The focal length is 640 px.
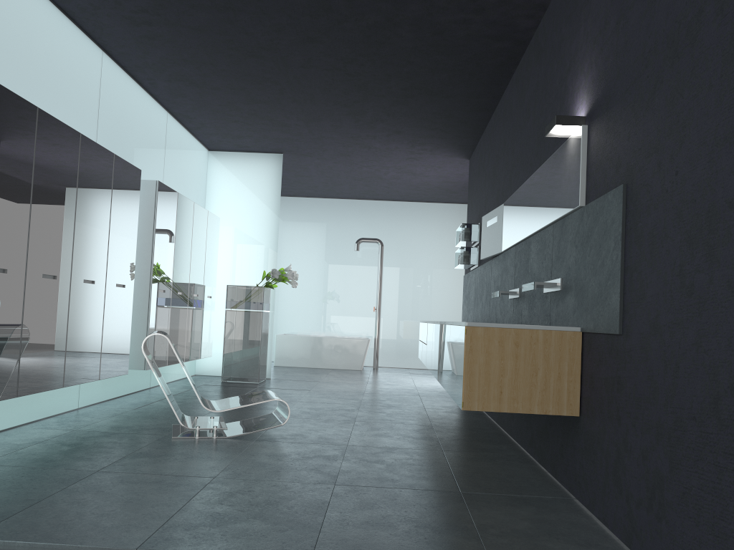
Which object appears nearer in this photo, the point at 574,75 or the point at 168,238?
the point at 574,75

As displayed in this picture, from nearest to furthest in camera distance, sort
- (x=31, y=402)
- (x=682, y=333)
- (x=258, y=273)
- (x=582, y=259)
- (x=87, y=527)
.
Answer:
(x=682, y=333) → (x=87, y=527) → (x=582, y=259) → (x=31, y=402) → (x=258, y=273)

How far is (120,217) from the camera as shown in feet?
21.1

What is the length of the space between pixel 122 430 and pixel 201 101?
15.0ft

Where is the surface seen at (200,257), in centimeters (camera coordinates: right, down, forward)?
(-241, -45, 920)

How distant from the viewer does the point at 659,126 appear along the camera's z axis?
2.99 metres

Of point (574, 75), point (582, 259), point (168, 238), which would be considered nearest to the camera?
point (582, 259)

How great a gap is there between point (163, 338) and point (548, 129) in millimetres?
5403

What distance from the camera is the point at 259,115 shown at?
872 centimetres

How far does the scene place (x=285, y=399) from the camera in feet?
26.6

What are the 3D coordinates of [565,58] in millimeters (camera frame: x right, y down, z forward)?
(1484, -1728, 4760)

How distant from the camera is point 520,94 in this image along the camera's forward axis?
254 inches

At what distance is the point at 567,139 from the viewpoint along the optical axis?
4595 mm

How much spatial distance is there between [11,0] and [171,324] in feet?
13.5

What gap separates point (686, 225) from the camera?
2.68 m

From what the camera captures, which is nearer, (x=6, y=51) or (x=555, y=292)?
(x=555, y=292)

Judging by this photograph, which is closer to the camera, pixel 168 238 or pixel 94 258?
pixel 94 258

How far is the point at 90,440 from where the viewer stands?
5049 millimetres

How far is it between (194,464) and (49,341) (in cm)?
177

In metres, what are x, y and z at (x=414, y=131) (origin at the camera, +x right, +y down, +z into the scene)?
(0.68, -2.26, 9.10)

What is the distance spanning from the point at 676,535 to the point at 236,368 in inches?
307

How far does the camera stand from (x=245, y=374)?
9715 millimetres

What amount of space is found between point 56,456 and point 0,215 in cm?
174
